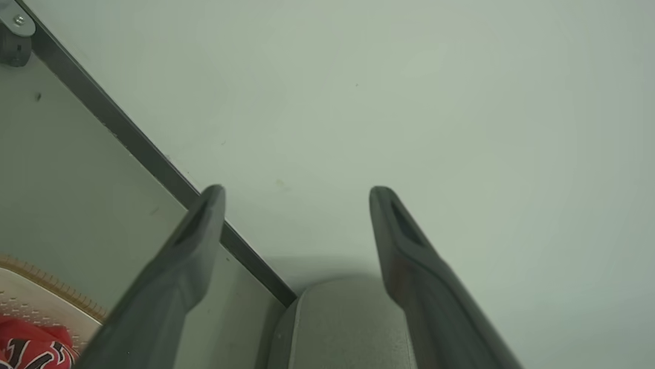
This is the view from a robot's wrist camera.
What's the distance to the basket located at x=7, y=270 from the camera position?
[A] 290 mm
[B] 140 mm
[C] 33 mm
[D] 68 mm
A
What's the distance to the surface at x=146, y=137 from the camera position?
[A] 340 mm
[B] 608 mm
B
What's the distance to the surface at x=269, y=85 from the camera position?
[A] 349 mm
[B] 539 mm
[C] 226 mm
B
What's the distance to the surface at x=307, y=349 from the camera position?
[A] 418 mm
[B] 663 mm
[C] 1050 mm
B
What's the distance to the surface at x=265, y=271 from the camera position?
[A] 814 mm
[B] 552 mm
A
